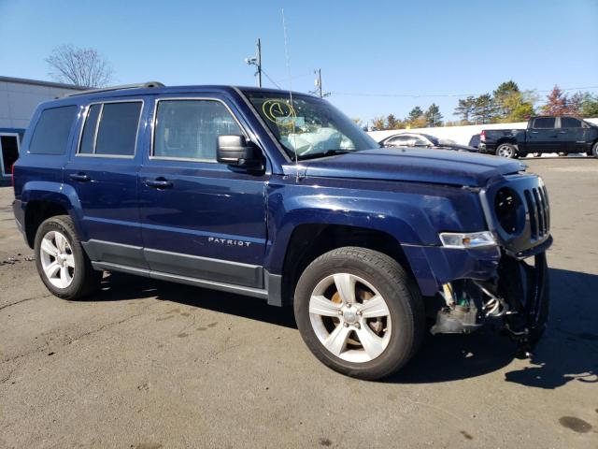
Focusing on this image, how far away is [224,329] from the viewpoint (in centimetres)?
399

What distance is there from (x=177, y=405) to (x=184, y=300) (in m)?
1.98

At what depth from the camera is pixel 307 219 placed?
10.3 ft

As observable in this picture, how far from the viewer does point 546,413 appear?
8.75 ft

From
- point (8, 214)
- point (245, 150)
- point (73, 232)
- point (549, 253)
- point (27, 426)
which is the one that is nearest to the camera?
point (27, 426)

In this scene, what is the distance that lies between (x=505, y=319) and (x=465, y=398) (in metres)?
0.56

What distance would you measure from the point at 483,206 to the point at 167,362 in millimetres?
2420

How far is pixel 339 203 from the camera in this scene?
3.00 m

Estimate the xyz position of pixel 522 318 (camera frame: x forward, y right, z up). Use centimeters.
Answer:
(304, 146, -61)

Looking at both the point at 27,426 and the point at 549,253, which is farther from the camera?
the point at 549,253

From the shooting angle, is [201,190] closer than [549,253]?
Yes

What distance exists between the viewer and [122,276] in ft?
18.9

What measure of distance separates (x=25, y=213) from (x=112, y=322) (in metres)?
1.74

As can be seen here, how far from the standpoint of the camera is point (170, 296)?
4871 mm

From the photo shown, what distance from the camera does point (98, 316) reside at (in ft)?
14.3

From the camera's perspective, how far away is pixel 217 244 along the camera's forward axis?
11.9ft

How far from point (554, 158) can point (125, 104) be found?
1000 inches

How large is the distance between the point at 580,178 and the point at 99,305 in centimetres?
1536

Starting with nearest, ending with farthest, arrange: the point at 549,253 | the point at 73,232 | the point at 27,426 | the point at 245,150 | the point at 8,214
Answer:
the point at 27,426 < the point at 245,150 < the point at 73,232 < the point at 549,253 < the point at 8,214

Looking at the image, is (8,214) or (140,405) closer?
(140,405)

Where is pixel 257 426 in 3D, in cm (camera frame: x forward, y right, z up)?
(262, -23, -114)

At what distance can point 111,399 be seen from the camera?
291 cm

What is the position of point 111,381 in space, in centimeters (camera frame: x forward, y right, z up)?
(314, -127, -106)
